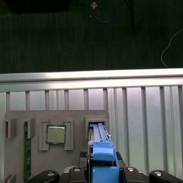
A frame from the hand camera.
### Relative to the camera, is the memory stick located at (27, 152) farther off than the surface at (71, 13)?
no

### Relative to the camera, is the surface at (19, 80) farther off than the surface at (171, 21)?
no

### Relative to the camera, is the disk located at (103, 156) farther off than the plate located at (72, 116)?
no

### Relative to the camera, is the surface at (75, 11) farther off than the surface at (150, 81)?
yes

